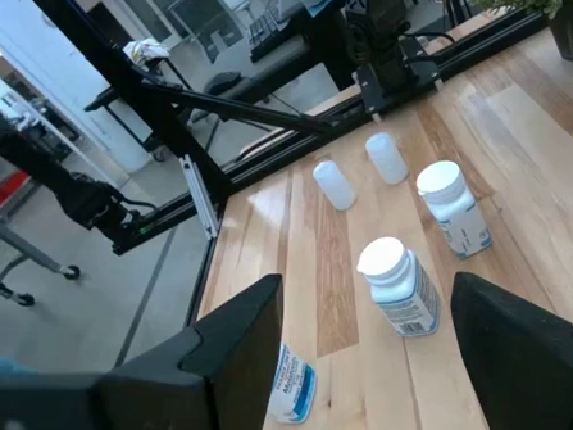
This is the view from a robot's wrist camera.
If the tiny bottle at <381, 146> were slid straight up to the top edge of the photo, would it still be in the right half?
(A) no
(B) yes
(B)
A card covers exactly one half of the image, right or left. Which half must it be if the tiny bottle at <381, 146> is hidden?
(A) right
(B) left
(A)
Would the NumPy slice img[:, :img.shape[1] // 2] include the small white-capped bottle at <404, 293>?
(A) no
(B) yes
(A)
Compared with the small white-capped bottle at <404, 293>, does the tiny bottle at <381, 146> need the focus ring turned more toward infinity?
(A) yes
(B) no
(A)
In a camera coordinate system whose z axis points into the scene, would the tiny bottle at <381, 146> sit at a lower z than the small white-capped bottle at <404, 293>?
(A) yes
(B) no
(B)
